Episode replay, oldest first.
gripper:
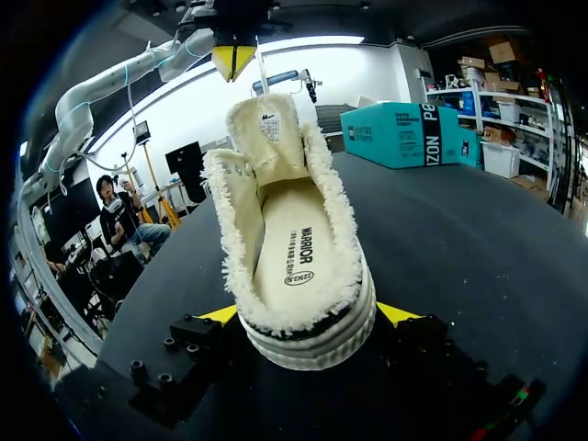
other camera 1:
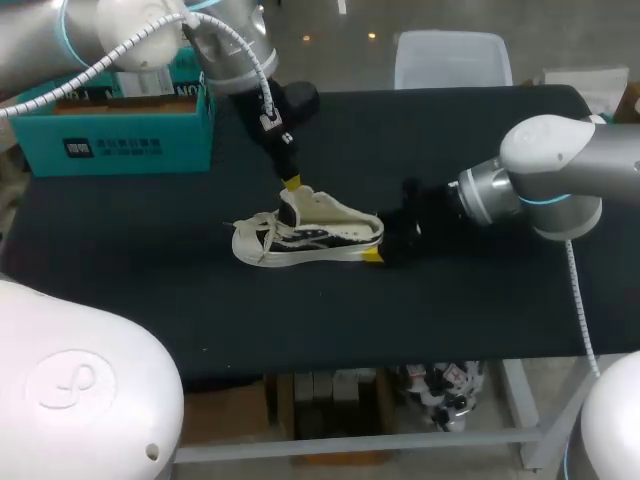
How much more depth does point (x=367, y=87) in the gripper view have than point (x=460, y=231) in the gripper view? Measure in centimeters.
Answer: About 239.8 centimetres
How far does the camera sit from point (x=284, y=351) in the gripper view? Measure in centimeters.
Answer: About 6.5 centimetres
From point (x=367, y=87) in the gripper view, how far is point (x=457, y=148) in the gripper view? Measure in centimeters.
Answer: About 329.5 centimetres
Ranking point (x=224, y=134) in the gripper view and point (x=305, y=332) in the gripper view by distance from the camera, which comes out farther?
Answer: Point (x=224, y=134) in the gripper view
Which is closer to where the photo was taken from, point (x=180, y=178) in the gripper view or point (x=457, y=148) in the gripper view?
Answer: Point (x=457, y=148) in the gripper view
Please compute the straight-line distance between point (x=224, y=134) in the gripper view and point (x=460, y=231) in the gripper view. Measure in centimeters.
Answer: About 361.5 centimetres
